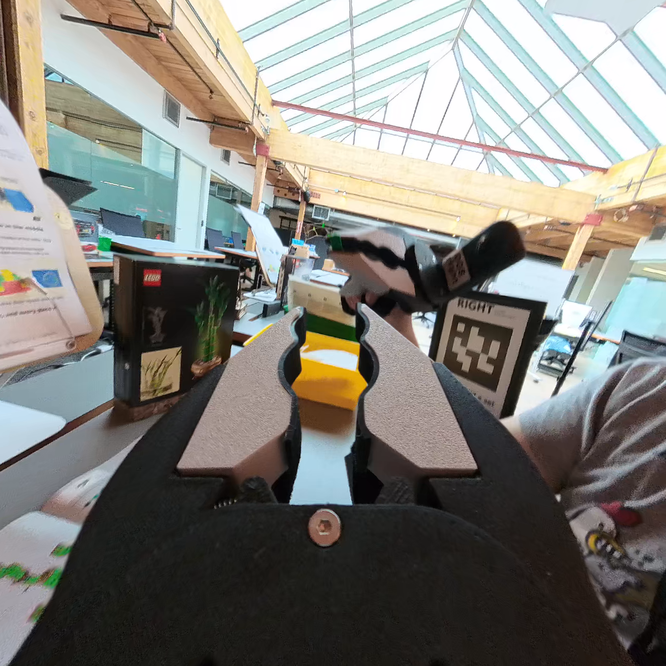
1. closer to camera: the point at column 111, row 15 or the point at column 66, row 201? Reply in plain English.
The point at column 66, row 201 is nearer the lens.
2. closer to camera: the point at column 367, row 314 or the point at column 88, row 234? Reply in plain English.
The point at column 367, row 314 is nearer the lens.
3. closer to camera: the point at column 146, row 338 or the point at column 544, row 38? Reply in plain English.
The point at column 146, row 338 is nearer the lens.
4. distance the point at column 367, row 314 and the point at column 66, row 201
A rough figure will do. Reply in plain English.
My estimate is 2.1 meters.
5. Estimate how far the point at column 436, row 654 lies from the point at column 111, row 15 in the physical scene. A rough figure will do. Reply in plain English.
Best guess: 6.3 meters.
6. Tell me if the point at column 436, row 654 is nearer to the camera than 0.02 meters. (Y/N)
N
